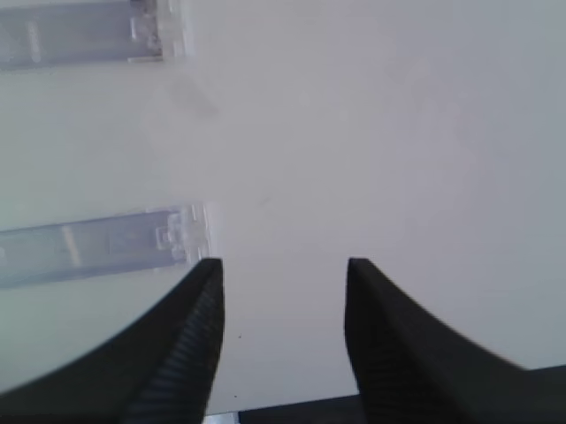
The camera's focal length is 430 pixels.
Tell which is farther away: pixel 199,283 or pixel 314,52.
[A] pixel 199,283
[B] pixel 314,52
=> B
How far does the camera sit from pixel 167,235?
[A] 0.520 meters
[B] 0.262 meters
=> B
Report the depth value at pixel 44,412.
[A] 0.029 meters
[B] 0.172 meters
[C] 0.095 meters
[D] 0.053 meters
=> D
How much is the distance from pixel 44,412 to pixel 314,52?
[A] 0.128 meters
[B] 0.243 meters
[C] 0.067 meters
=> B
